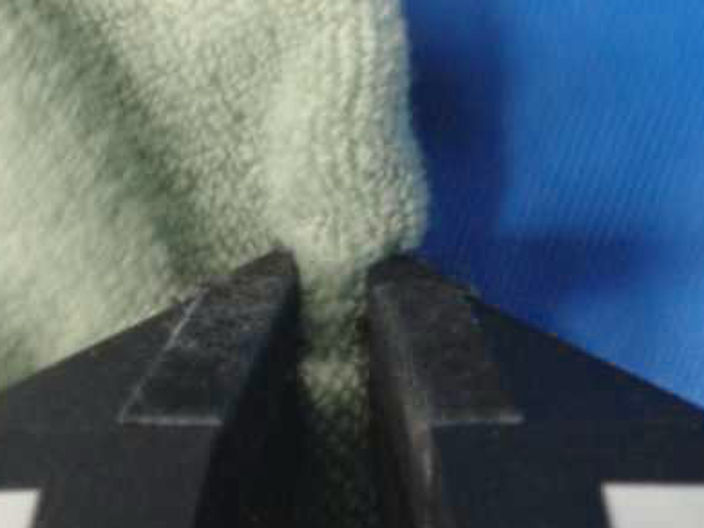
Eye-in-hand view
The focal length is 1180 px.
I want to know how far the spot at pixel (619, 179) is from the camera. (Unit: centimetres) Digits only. 13.6
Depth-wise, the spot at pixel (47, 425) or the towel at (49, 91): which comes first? spot at pixel (47, 425)
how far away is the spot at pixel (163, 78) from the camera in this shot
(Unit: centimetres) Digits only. 13.7
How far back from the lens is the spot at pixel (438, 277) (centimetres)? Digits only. 12.8
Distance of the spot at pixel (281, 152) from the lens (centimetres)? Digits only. 13.2
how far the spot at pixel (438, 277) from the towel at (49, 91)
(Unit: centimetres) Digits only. 5.0
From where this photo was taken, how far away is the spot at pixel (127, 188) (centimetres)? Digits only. 14.0
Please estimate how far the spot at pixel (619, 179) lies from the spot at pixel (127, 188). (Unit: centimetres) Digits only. 5.8
